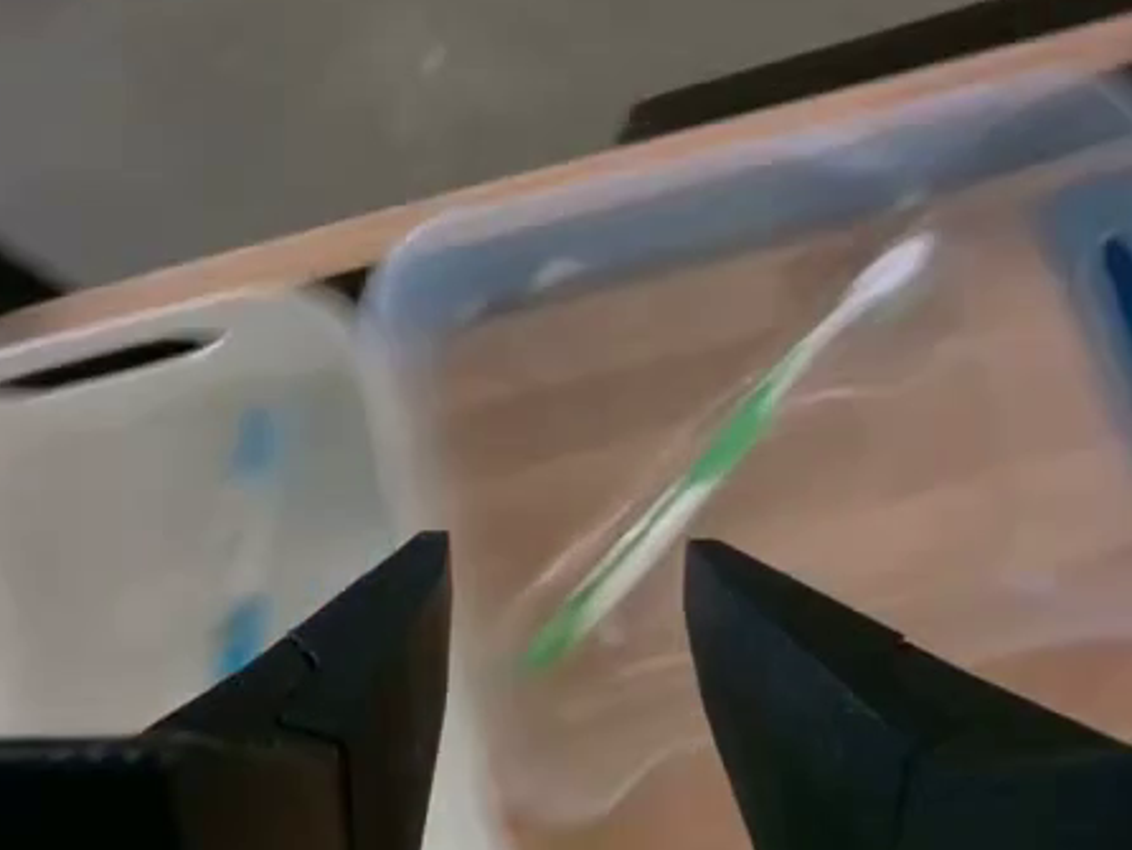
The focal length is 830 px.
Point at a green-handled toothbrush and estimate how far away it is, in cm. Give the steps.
Position in the image: (897, 267)
Edges: (526, 668), (925, 235)
Size in pixels = sqrt((925 - 526)^2 + (668 - 235)^2) = 589 px
True size ≈ 19.3 cm
Distance = focal length * true size / size in pixels = 830 * 19.3 / 589 = 27.2 cm
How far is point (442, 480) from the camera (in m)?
0.263
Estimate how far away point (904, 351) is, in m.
0.269
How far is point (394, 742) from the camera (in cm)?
7.5
